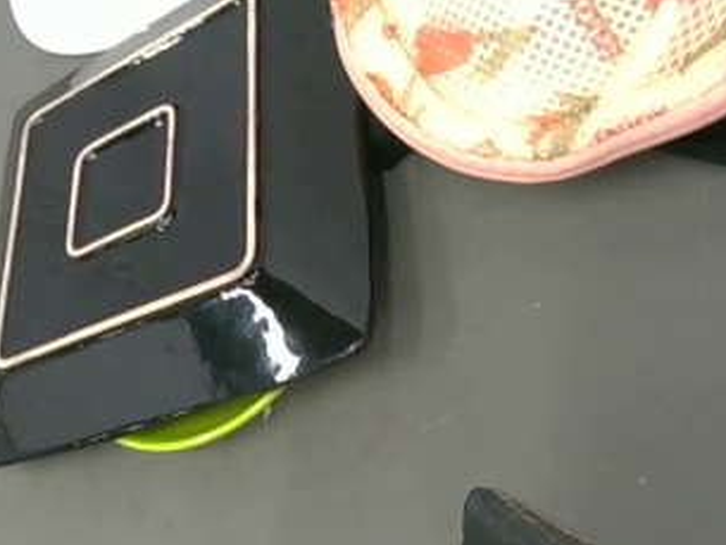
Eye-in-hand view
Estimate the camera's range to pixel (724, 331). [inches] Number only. 11.3
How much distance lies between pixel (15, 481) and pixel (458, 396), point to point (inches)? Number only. 8.5
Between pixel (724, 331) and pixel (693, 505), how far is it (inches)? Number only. 2.0
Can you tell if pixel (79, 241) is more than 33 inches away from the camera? no
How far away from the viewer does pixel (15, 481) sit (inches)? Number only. 16.0
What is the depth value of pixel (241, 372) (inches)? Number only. 12.9
